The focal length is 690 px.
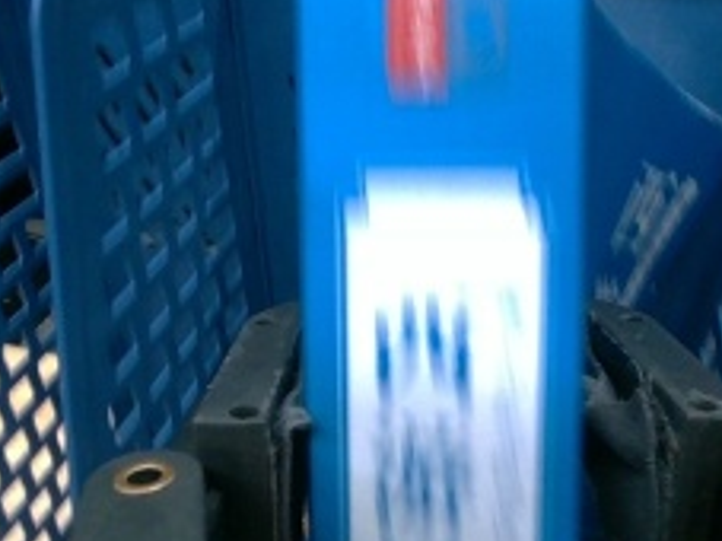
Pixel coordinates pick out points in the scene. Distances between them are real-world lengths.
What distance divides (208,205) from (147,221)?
0.033m

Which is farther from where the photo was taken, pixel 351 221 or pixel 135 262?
pixel 135 262

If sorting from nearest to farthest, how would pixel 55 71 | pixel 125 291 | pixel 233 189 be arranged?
pixel 55 71, pixel 125 291, pixel 233 189

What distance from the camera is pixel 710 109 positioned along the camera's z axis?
19.1 cm

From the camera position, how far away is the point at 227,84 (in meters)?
0.219

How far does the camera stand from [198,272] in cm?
22.4

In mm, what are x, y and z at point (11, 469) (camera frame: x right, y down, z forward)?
(-136, 78, 271)

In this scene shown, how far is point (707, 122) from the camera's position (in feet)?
0.627

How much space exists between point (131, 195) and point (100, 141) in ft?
0.059

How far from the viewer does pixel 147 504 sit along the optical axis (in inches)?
2.61

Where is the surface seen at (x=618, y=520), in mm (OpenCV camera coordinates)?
(32, 31, 84)

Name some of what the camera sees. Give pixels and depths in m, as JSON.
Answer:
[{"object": "blue box file", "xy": [440, 307], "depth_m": 0.079}]

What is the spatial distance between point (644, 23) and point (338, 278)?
146 millimetres

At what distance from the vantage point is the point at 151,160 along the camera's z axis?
0.190 m

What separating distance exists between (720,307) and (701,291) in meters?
0.013

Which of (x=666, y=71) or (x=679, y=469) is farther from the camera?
(x=666, y=71)

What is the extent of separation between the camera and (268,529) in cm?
7.5

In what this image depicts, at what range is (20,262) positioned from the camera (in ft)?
0.862
